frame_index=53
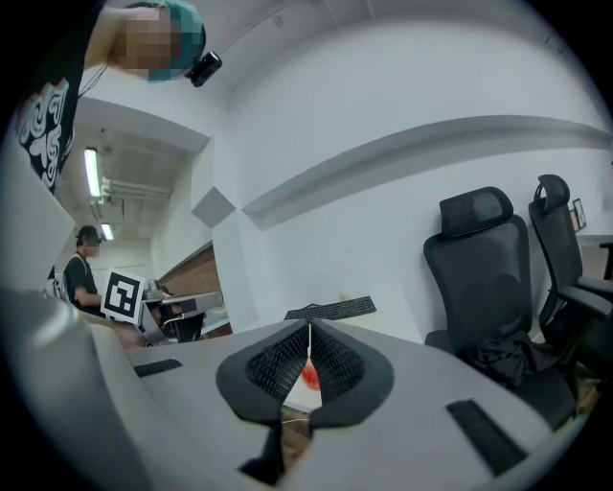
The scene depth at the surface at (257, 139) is 0.859 metres.
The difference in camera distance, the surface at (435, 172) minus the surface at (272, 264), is -0.485 metres.
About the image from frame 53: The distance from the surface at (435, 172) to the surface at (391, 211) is 0.314 metres.
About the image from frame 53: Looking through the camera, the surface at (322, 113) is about 0.632 metres away.
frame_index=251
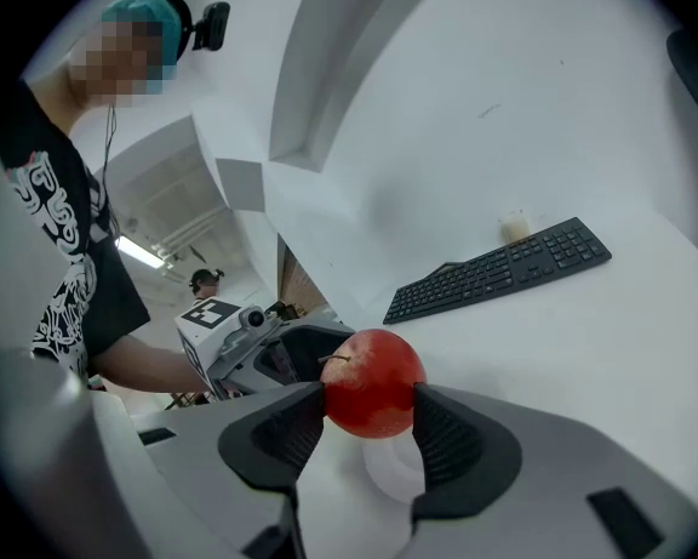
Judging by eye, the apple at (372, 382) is 0.103 metres from the camera.
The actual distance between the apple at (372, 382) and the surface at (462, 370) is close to 0.160 metres.
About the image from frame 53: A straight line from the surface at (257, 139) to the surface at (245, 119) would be 0.364 metres long.
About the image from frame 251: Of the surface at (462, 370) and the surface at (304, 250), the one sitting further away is the surface at (304, 250).
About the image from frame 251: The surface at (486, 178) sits 0.306 metres from the camera.
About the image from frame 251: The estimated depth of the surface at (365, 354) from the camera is 0.113 metres.
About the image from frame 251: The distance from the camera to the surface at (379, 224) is 0.658 metres.
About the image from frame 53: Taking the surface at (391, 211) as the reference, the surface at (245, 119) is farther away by 0.278 metres.
